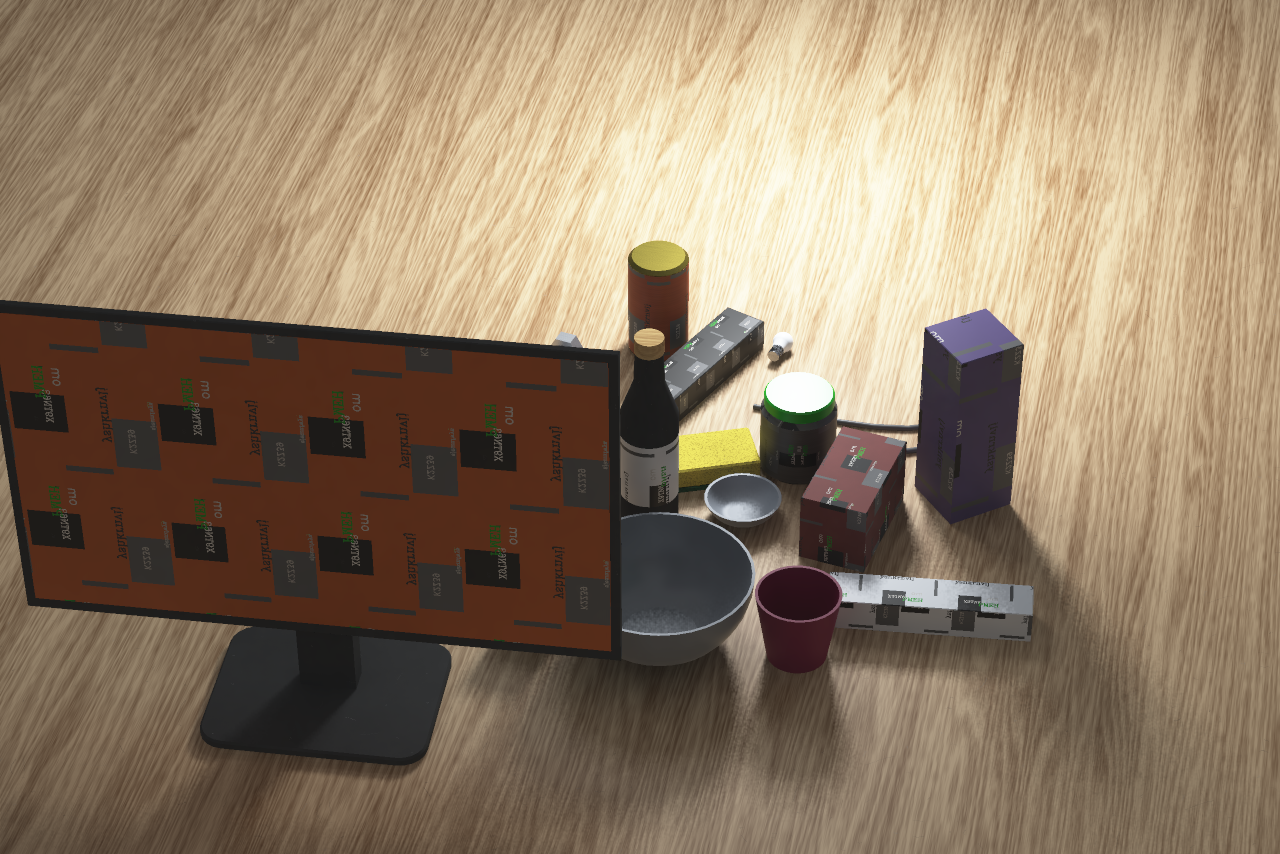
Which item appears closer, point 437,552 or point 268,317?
point 437,552

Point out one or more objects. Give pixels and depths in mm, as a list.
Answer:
- cup (797, 616): 3204 mm
- box (852, 499): 3261 mm

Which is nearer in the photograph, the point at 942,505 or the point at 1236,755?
the point at 1236,755

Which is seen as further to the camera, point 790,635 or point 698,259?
point 698,259

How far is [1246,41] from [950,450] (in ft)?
3.474

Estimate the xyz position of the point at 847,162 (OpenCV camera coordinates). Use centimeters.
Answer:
(24.8, -31.6, 389.3)

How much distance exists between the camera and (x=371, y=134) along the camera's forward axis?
3.945 metres

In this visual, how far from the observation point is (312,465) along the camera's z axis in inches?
116.65

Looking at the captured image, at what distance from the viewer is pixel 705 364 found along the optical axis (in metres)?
3.512

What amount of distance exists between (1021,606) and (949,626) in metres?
0.073

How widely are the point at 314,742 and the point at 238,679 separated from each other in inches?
4.72

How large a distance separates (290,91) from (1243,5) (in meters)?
1.222

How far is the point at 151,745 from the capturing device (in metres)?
3.091

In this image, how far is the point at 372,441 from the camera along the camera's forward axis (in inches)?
115.59

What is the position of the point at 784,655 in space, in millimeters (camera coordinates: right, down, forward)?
(140, 221, 3154)

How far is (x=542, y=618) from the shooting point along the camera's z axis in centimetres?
303.6

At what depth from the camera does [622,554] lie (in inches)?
127.80

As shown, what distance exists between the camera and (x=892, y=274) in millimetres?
3707
